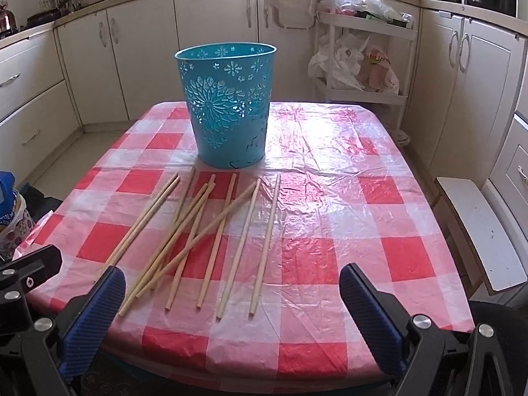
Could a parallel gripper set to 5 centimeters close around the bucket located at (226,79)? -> No
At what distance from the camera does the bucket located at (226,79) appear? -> 27.7 centimeters
